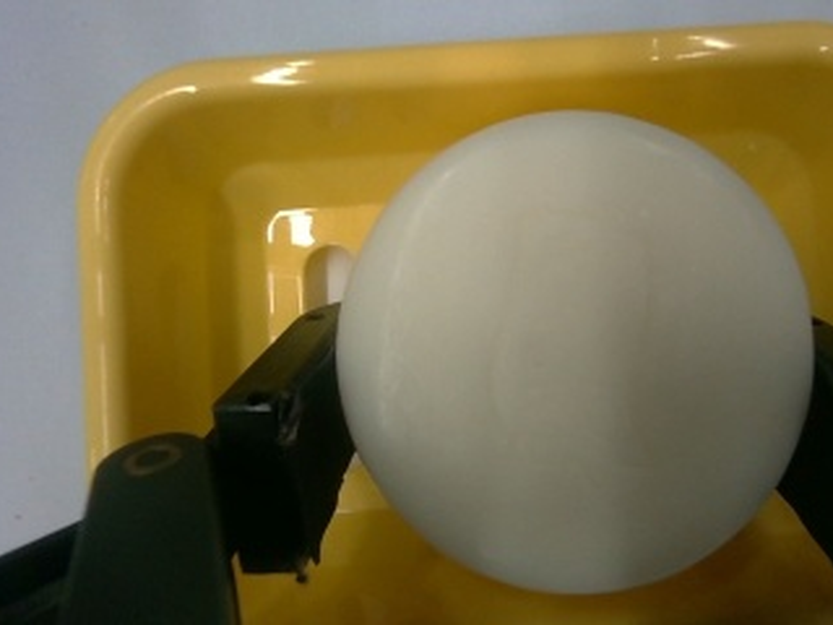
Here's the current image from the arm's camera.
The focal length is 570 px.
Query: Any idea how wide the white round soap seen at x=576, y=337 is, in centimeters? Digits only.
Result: 5.4
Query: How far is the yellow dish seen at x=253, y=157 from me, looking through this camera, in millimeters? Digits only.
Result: 98
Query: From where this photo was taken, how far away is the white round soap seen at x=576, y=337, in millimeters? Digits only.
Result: 61
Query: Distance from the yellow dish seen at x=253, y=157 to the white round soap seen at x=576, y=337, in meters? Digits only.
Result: 0.069
